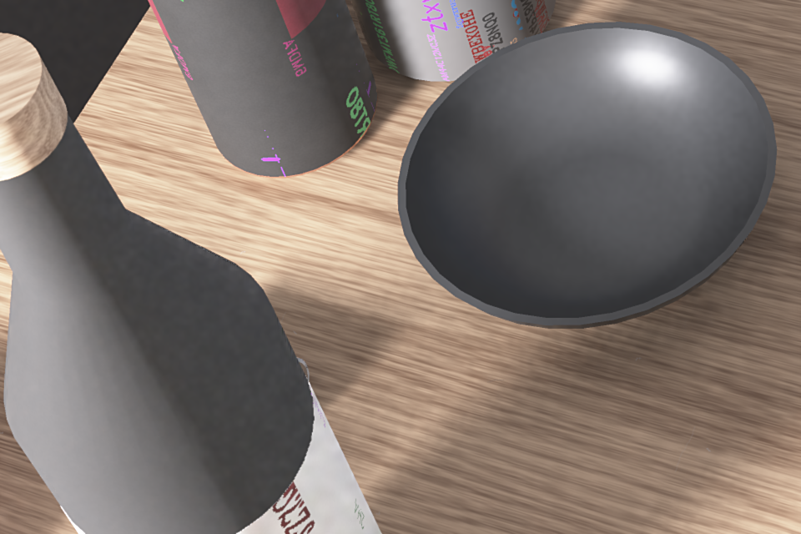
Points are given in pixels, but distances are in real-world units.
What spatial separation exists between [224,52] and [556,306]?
5.82 inches

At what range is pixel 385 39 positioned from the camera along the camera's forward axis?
0.90 metres

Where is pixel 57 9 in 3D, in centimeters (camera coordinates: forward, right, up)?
(120.8, -17.4, 13.0)

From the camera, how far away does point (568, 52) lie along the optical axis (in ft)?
2.87

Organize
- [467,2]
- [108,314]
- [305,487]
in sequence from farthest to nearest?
[467,2] → [305,487] → [108,314]

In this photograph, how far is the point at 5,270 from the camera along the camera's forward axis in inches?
35.83

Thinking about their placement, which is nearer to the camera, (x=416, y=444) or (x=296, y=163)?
(x=416, y=444)

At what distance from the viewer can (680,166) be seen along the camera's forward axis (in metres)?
0.86

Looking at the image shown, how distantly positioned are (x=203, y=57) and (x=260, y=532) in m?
0.26

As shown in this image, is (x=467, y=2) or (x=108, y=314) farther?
(x=467, y=2)

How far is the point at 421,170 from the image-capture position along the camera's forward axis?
85.8 centimetres

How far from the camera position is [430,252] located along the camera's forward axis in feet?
2.74

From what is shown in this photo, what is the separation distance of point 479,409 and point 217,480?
0.22 metres

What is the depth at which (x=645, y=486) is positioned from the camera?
0.79 meters

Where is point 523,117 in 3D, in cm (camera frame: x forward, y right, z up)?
(87.9, 4.5, 5.5)

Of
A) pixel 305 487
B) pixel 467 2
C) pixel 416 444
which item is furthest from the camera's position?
pixel 467 2

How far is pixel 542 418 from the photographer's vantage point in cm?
81.3

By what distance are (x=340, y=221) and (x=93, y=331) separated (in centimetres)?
30.8

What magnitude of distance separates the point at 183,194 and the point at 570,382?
7.14 inches

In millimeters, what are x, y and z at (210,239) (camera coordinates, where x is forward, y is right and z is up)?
(895, -71, 10)

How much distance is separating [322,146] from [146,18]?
4.93 inches

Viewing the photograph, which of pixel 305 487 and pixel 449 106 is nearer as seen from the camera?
pixel 305 487

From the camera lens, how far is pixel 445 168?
0.86 meters
